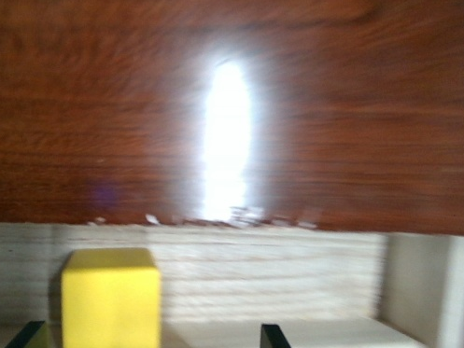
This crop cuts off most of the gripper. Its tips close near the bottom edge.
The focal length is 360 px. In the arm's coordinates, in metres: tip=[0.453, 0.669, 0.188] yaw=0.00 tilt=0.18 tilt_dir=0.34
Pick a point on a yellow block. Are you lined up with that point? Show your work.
Yellow block: pixel (109, 285)
Spot straight below the gripper: (152, 315)
Offset right in the picture ≈ -0.021 m
Offset up in the picture ≈ 0.017 m
Picture right, in the arm's axes = (cos(yaw), sin(yaw)) = (cos(0.00), sin(0.00)) = (1.000, 0.000)
Picture up, in the arm's axes = (-sin(yaw), cos(yaw)) = (0.000, 1.000)
Move = offset right * picture right + offset up * picture up = -0.021 * (1.000, 0.000) + 0.017 * (0.000, 1.000) = (-0.021, 0.017) m
Goal = tip + move = (0.453, 0.669) + (-0.021, 0.017) = (0.432, 0.686) m
Length of the move = sqrt((-0.021)^2 + 0.017^2) = 0.027 m
Lined up (within 0.02 m)? 0.027 >= 0.02, so no
